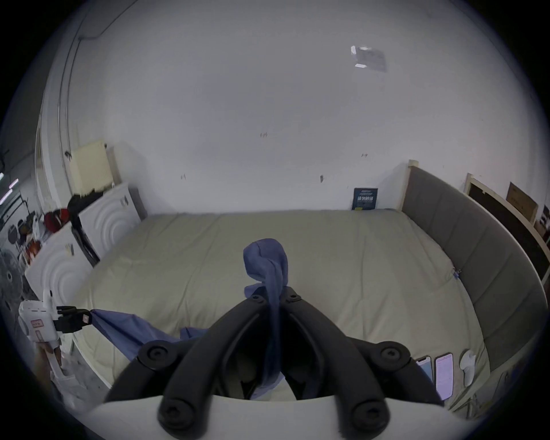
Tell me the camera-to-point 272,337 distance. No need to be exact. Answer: 83 mm
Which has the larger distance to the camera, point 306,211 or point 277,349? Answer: Point 306,211
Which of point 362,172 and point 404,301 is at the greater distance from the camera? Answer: Point 362,172
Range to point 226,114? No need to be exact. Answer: 821 mm
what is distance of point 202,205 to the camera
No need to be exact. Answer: 1173 mm
